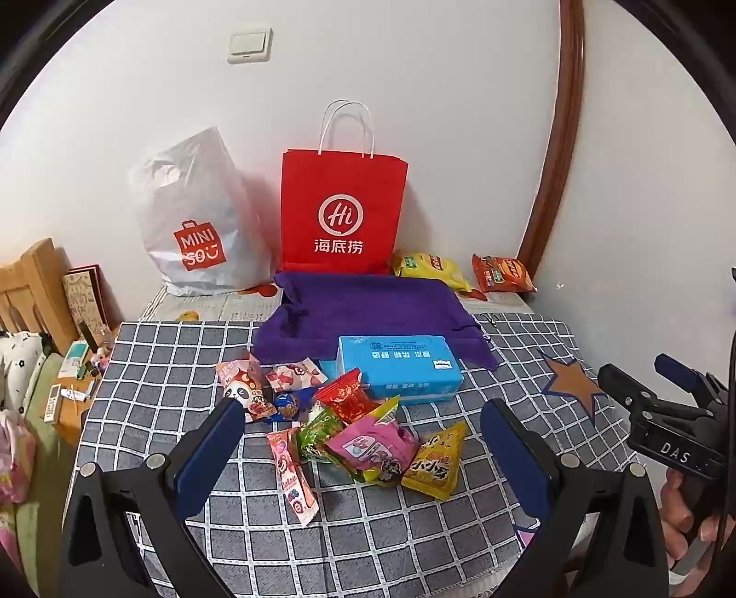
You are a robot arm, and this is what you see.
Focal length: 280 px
The spot at (347, 293) sits 22.2 in from the camera.
The segment joining the spot at (415, 415) and the spot at (242, 399) has a length of 8.7 in.
The estimated distance from the spot at (218, 382) to the spot at (181, 114) is 22.0 in.
Between the spot at (218, 382) and the spot at (242, 399), the one that comes first in depth is the spot at (242, 399).
Along the camera's viewing axis, the spot at (181, 114) is 15.3 in out.
A string stretched from the spot at (193, 401) to the spot at (347, 293) would measure 13.8 in.
The spot at (193, 401) lies at roughly 12.6 in from the camera.
The image puts the spot at (564, 449) at a depth of 12.0 in.
